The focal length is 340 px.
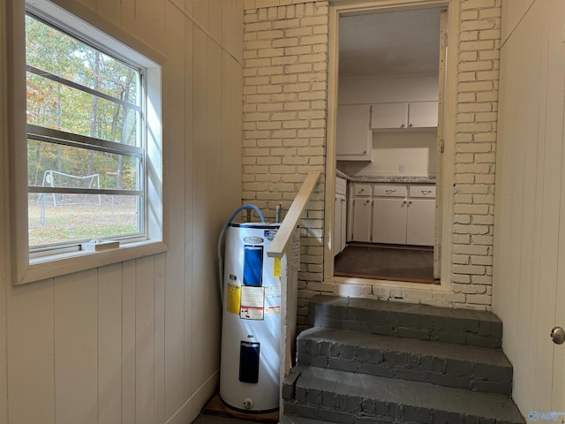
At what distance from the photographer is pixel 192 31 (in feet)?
6.57

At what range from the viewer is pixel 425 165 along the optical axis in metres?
5.18

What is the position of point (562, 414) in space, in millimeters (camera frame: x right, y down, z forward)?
(1073, 776, 1315)

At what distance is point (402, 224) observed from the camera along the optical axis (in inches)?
195

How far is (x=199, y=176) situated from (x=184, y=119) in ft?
1.17

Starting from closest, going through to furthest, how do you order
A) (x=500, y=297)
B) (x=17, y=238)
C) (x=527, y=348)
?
(x=17, y=238), (x=527, y=348), (x=500, y=297)

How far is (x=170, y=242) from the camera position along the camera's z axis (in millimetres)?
1849

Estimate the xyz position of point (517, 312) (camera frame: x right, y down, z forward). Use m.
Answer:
(1.27, 0.54, 1.85)

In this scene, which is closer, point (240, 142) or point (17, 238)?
point (17, 238)

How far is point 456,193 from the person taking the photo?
2408mm

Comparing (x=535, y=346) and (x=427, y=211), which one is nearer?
(x=535, y=346)

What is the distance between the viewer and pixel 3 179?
1.02 metres

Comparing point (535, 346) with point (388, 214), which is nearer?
point (535, 346)

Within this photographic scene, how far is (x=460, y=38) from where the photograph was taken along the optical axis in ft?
7.83

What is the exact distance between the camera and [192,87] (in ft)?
6.65

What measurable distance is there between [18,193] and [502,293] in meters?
2.47

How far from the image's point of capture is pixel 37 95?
1.19m

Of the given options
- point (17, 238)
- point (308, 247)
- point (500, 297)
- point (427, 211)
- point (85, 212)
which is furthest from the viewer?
point (427, 211)

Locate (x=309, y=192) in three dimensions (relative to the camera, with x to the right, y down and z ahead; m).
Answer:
(0.18, -0.14, 2.36)

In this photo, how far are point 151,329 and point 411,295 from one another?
5.79 feet

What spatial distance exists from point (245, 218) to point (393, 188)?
9.54 ft

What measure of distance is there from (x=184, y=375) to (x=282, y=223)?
1067mm

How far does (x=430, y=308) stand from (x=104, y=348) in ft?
6.51
